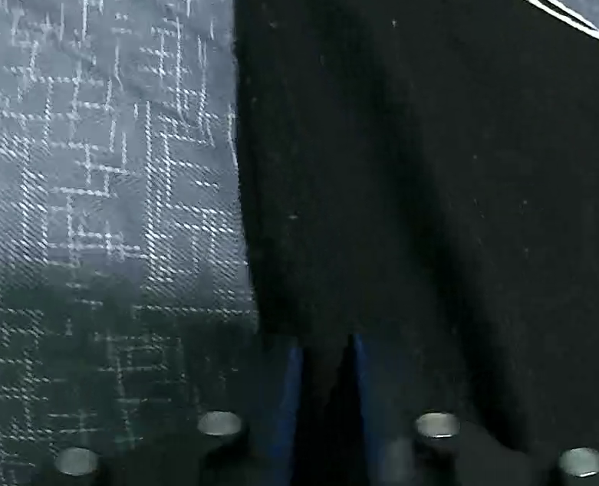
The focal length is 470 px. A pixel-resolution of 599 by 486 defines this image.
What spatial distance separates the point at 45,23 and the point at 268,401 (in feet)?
0.427

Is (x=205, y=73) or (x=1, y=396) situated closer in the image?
(x=1, y=396)

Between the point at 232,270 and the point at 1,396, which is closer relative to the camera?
the point at 1,396

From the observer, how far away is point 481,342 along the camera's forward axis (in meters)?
0.149

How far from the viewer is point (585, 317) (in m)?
0.194

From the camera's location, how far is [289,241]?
0.455ft

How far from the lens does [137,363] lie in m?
0.118

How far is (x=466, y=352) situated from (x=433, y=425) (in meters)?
0.080

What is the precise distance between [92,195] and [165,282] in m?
0.031

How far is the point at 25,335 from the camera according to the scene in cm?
10.5

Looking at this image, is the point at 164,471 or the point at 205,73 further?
the point at 205,73

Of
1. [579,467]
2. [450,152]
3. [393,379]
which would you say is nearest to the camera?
[579,467]

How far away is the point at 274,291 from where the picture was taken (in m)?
0.137

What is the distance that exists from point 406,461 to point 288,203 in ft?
0.287

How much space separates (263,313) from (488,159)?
114 mm

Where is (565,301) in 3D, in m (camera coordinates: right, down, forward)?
(0.120, 0.029, 0.189)

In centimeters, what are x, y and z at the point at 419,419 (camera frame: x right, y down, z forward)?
(2.2, 3.3, 8.1)

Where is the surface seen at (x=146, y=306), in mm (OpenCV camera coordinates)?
(-41, 17, 123)

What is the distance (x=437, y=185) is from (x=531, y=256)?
65mm

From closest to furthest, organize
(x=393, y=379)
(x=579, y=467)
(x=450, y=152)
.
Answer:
(x=579, y=467)
(x=393, y=379)
(x=450, y=152)

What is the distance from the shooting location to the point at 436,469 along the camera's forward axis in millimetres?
71

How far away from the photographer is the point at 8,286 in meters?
0.105

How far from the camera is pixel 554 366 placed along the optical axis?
0.175 metres
